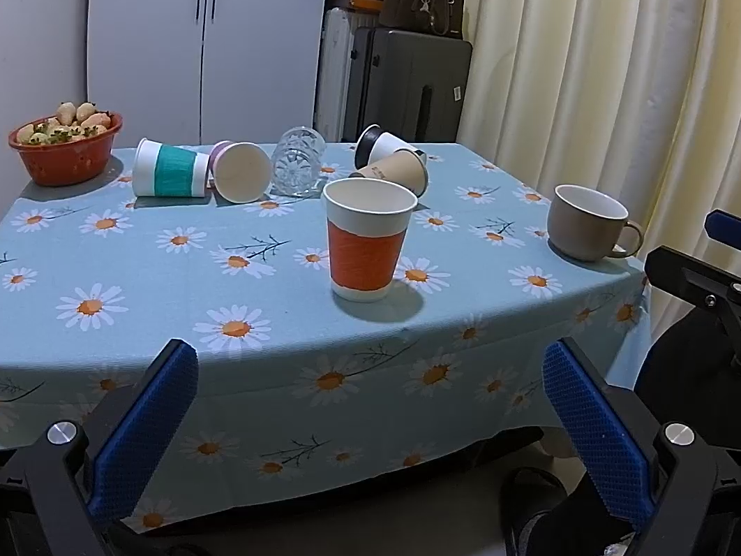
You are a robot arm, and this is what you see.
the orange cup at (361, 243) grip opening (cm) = 6.2
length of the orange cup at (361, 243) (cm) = 10.7
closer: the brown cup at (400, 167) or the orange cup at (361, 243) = orange cup
